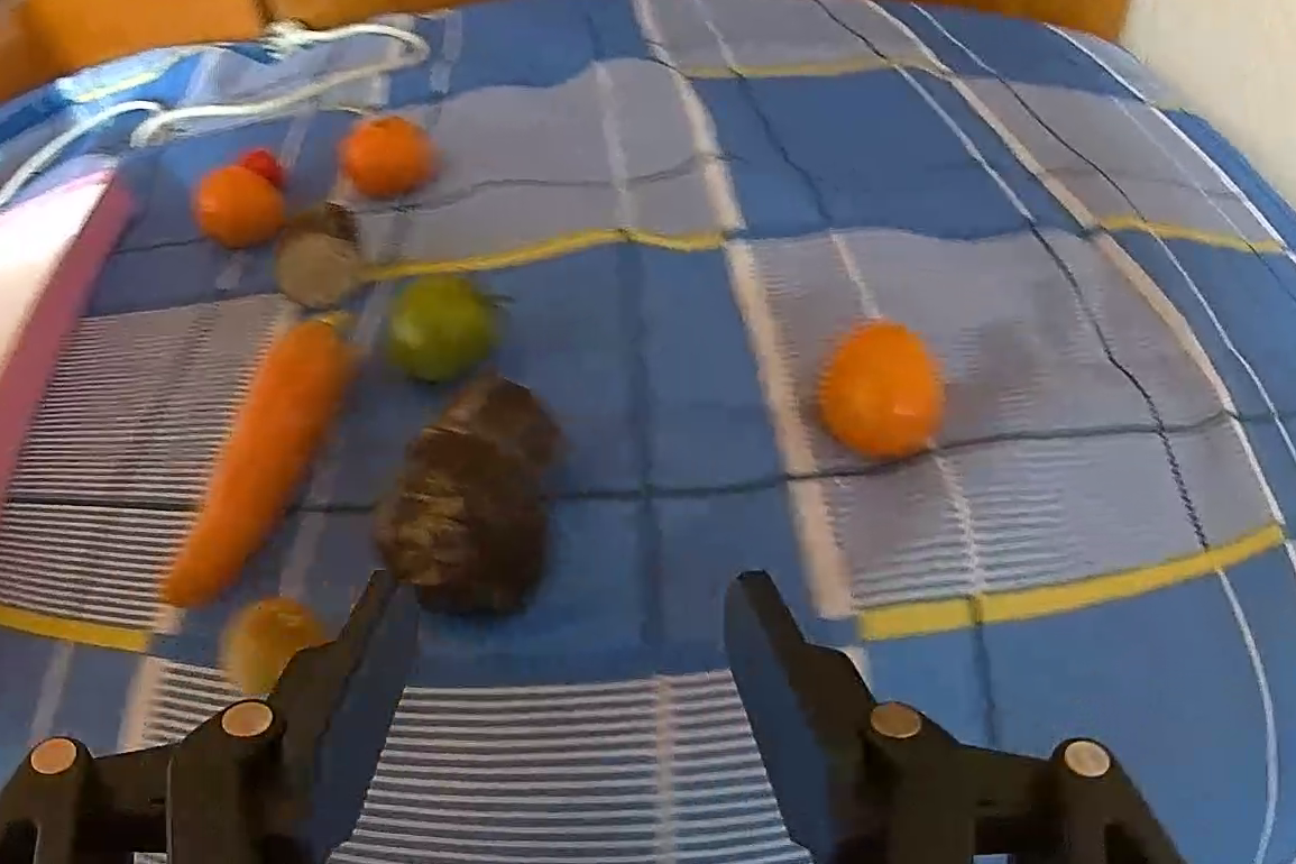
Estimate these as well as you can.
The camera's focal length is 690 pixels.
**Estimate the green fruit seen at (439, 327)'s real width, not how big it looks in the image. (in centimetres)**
About 3 centimetres across.

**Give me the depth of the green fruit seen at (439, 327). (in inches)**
It's about 8 inches away.

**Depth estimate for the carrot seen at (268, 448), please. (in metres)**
Estimated at 0.17 metres.

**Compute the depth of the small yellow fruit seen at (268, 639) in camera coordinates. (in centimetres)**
Roughly 13 centimetres from the viewpoint.

